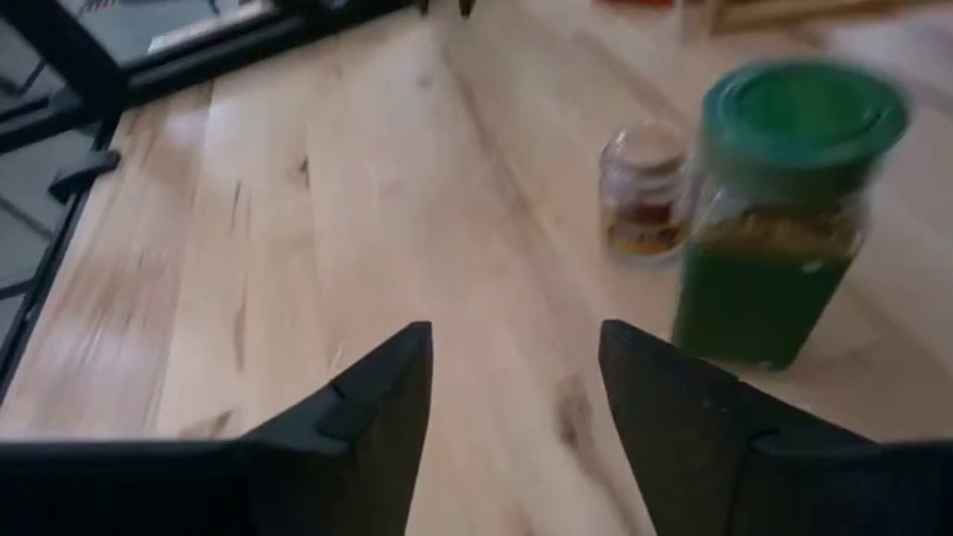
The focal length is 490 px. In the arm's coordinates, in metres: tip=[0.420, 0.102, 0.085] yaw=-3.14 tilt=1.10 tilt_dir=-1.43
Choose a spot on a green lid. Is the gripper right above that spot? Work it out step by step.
Green lid: at (806, 118)
Where the gripper would land: (567, 481)
Offset right in the image ≈ 0.076 m
Offset up in the image ≈ 0.047 m
Image right, in the arm's axes = (cos(yaw), sin(yaw)) = (cos(-3.14), sin(-3.14)) = (-1.000, -0.002)
Image up, in the arm's axes = (-sin(yaw), cos(yaw)) = (0.002, -1.000)
Move = offset right × image right + offset up × image up = 0.076 × (-1.000, -0.002) + 0.047 × (0.002, -1.000) = (-0.076, -0.047) m
Target = tip + move = (0.420, 0.102) + (-0.076, -0.047) = (0.344, 0.055) m
Distance to move = √((-0.076)² + (-0.047)²) = 0.089 m
Lined up (within 0.02 m)? 0.089 ≥ 0.02, so no
